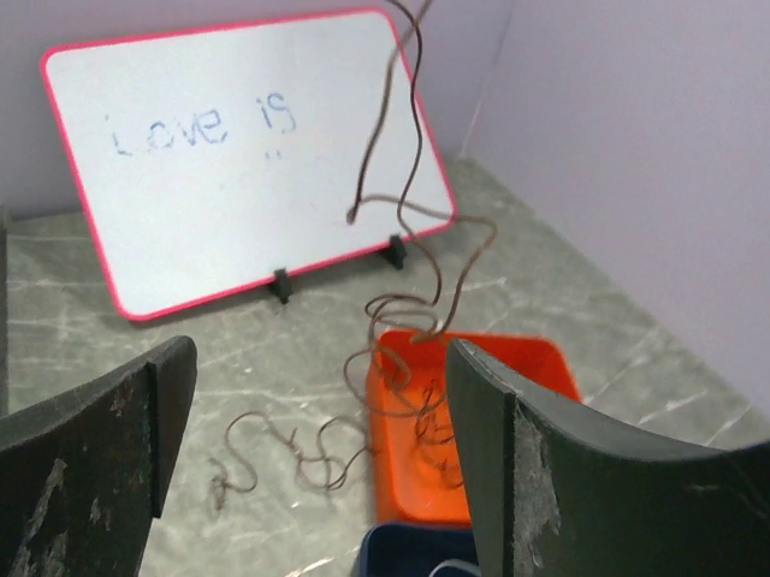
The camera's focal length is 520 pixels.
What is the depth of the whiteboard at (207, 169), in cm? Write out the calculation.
Real size ≈ 32.0 cm
Opposite edges: (79, 185), (364, 150)
Apparent size = √((364 - 79)² + (185 - 150)²) = 287 px
Distance from the camera = focal length · real size / apparent size = 520 · 32.0 / 287 = 58.0 cm
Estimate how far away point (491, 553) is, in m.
0.105
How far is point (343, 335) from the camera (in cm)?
56.5
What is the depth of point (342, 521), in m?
0.420
